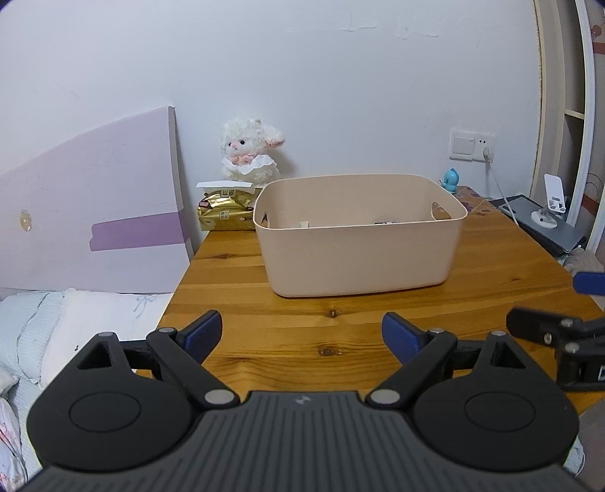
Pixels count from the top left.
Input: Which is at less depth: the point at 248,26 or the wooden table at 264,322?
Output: the wooden table at 264,322
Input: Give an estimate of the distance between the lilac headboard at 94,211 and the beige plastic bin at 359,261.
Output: ~80.4 centimeters
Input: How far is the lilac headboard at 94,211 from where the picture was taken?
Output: ~69.3 centimeters
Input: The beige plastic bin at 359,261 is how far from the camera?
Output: ~34.2 centimeters
